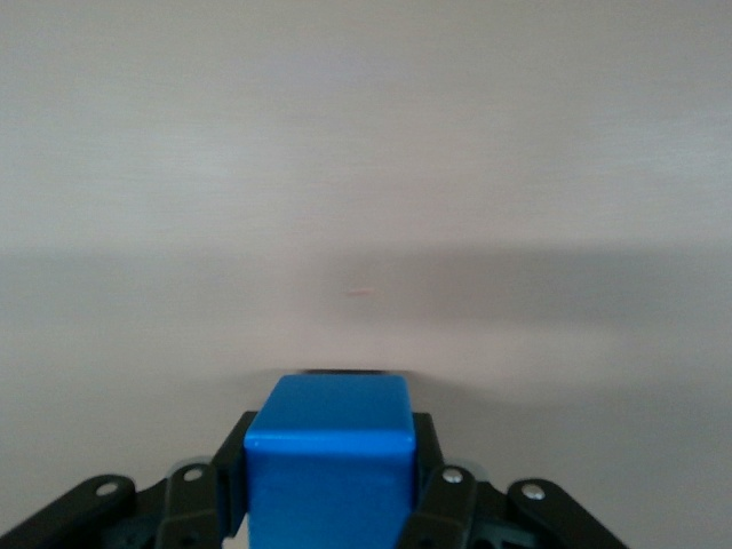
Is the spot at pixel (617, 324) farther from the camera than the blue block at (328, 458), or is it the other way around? spot at pixel (617, 324)
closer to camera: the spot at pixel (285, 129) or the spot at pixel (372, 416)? spot at pixel (372, 416)
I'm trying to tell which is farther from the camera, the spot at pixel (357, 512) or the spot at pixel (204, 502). spot at pixel (357, 512)
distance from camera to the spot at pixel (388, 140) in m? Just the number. 0.180
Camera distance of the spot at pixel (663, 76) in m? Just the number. 0.169
